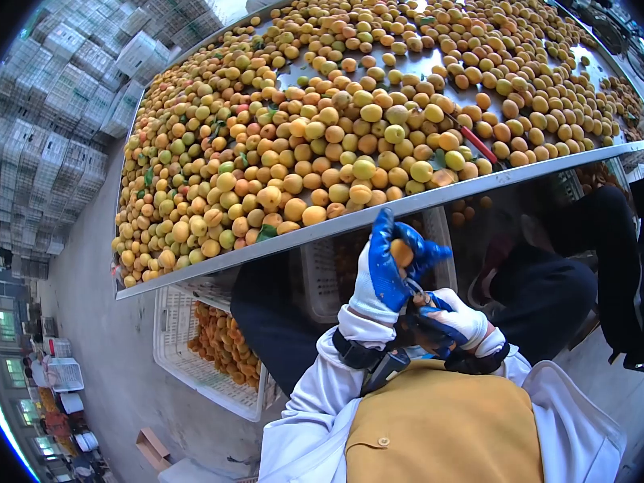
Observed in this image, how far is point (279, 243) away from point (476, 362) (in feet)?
1.311

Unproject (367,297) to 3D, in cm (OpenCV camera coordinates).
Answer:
(5.7, 7.0, 30.2)

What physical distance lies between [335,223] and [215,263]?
10.48 inches

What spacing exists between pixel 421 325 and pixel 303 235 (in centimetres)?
24.8

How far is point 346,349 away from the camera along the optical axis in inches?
12.10

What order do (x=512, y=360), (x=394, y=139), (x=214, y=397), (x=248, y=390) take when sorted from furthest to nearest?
1. (x=248, y=390)
2. (x=214, y=397)
3. (x=394, y=139)
4. (x=512, y=360)

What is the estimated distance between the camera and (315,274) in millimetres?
657

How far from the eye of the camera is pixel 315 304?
609 mm

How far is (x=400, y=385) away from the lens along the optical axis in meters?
0.293

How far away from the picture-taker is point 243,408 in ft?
2.111

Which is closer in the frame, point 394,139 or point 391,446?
point 391,446

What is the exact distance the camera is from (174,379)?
1.045m

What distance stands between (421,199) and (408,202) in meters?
0.022

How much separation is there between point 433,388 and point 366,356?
0.105 meters

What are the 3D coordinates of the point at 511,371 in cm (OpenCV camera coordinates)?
(30.0, 20.8, 26.4)

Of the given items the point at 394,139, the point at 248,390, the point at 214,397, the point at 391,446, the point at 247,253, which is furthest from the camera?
the point at 248,390

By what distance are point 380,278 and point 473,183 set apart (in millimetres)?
245

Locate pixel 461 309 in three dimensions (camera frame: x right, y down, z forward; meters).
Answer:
(0.194, 0.096, 0.298)

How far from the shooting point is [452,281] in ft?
1.653

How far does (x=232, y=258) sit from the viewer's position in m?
0.472

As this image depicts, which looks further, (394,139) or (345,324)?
(394,139)

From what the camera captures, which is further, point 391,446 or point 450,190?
point 450,190

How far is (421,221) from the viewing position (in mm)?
766
